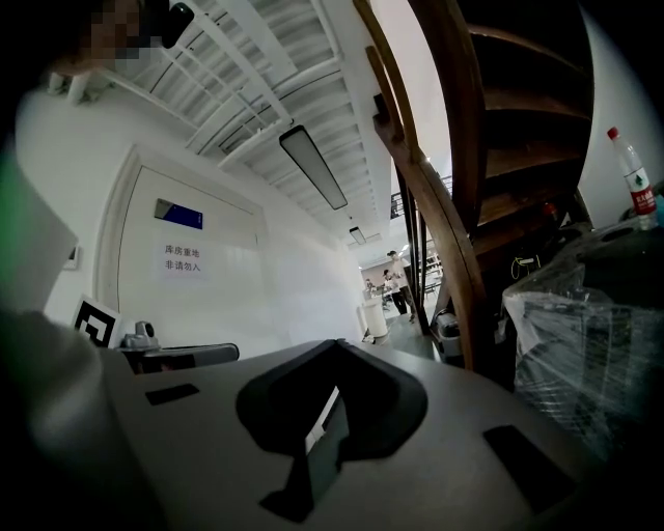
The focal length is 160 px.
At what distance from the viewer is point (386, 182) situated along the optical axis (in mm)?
1870

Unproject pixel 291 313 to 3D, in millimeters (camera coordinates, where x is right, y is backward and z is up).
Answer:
(-394, -1299, -417)

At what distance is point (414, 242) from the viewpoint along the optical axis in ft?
5.100

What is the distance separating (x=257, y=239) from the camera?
1192 mm

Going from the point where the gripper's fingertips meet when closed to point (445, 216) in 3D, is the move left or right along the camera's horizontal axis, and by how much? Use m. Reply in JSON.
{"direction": "right", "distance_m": 0.592}

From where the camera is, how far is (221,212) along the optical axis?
2.957ft

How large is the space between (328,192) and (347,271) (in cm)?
231.7

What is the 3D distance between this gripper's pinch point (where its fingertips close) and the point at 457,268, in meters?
0.860

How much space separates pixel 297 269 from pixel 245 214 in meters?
0.758

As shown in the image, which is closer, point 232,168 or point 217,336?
point 217,336

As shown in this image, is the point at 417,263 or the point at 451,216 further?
the point at 417,263

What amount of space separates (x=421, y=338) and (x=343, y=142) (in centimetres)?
299.7

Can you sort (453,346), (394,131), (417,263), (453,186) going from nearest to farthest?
1. (453,186)
2. (394,131)
3. (453,346)
4. (417,263)

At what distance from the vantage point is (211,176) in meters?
0.855

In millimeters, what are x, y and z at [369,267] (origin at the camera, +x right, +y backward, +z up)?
(1078, -5009, -46)

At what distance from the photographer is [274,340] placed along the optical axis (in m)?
1.016

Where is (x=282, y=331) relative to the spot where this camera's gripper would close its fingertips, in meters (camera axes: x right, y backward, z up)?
(-0.410, -1.025, -0.457)

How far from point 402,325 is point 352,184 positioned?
316.0cm

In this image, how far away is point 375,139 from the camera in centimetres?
123.8

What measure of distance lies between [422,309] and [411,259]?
1084mm

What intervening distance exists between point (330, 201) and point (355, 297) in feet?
8.145

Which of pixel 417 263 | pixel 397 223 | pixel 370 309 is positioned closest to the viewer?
pixel 417 263

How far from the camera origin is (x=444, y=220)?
28.64 inches

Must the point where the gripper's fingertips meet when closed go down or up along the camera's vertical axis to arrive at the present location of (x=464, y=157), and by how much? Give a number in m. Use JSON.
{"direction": "up", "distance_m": 0.513}

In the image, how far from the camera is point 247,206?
3.836 ft

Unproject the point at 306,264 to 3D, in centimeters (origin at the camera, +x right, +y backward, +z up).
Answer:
(-36.2, -187.7, 0.8)

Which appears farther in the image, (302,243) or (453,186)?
(302,243)
